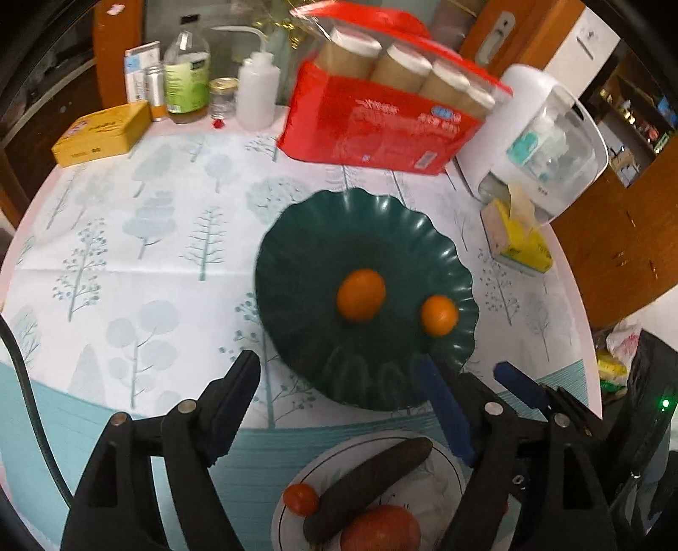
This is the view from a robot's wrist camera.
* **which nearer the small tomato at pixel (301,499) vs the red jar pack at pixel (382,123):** the small tomato
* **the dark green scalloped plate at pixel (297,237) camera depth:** 10.2 inches
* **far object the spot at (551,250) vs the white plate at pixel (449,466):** the spot at (551,250)
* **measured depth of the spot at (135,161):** 10.4 inches
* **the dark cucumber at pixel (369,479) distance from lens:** 6.5 inches
